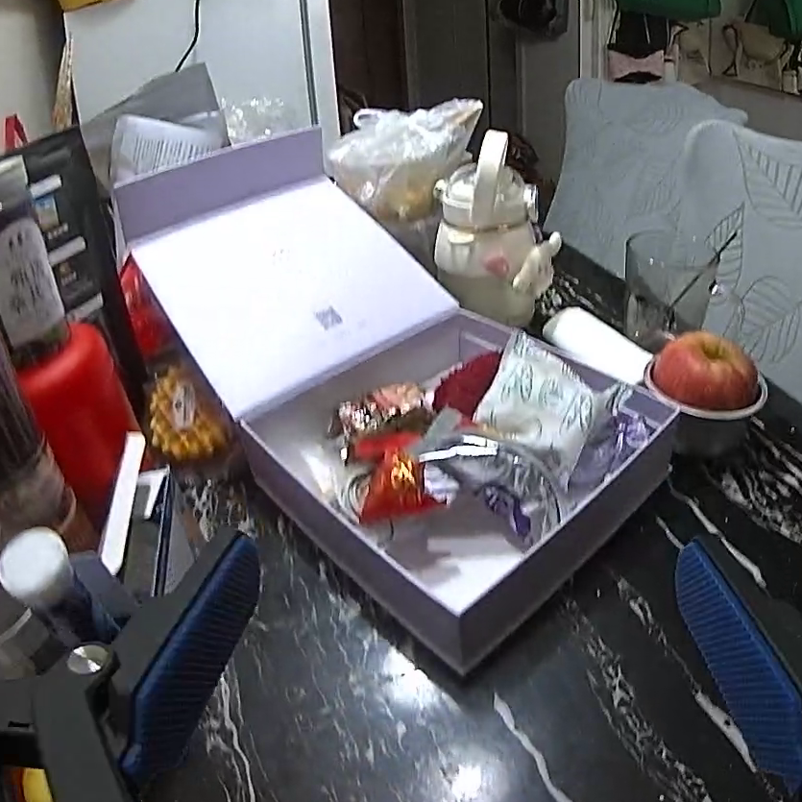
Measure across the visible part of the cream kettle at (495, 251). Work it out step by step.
Physical span: about 15.6 cm
Edges: (454, 173), (531, 318)
Span in pixels = sqrt((531 - 454)^2 + (318 - 173)^2) = 164 px
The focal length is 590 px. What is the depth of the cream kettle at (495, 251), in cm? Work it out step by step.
Depth = focal length * physical span / span in pixels = 590 * 15.6 / 164 = 56.1 cm
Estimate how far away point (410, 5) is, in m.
3.370
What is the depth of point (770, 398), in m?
0.487
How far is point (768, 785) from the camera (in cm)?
21.5
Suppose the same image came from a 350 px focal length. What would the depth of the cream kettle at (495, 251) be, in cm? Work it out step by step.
Depth = focal length * physical span / span in pixels = 350 * 15.6 / 164 = 33.3 cm
